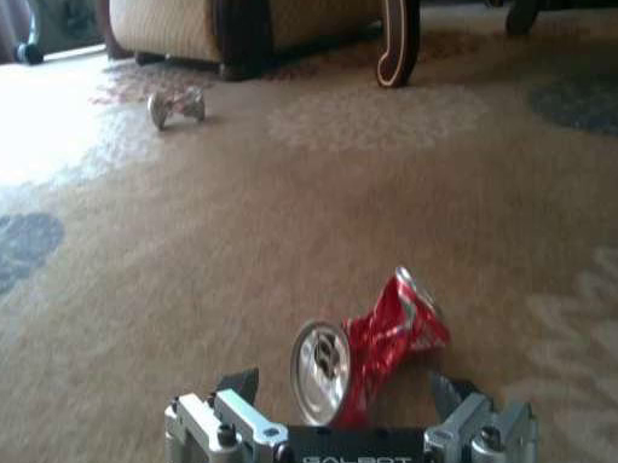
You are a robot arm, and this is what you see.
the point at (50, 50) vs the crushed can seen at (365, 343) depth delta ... 202 cm
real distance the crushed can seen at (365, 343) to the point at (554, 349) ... 14 cm
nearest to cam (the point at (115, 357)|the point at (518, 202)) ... the point at (115, 357)
